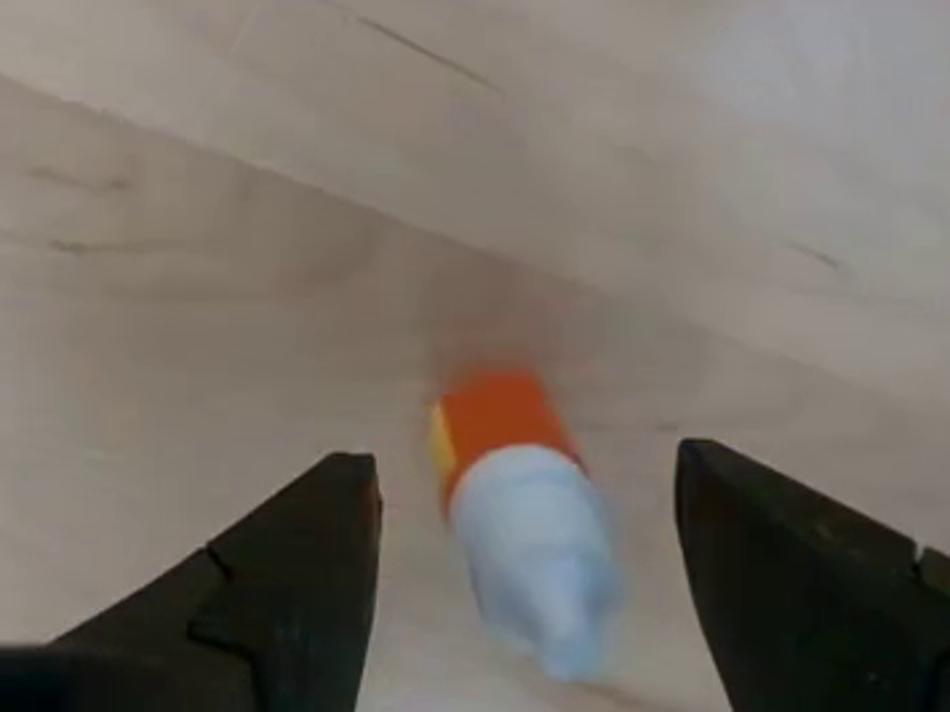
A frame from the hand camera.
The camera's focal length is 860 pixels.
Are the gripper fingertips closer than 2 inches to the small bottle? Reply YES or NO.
YES.
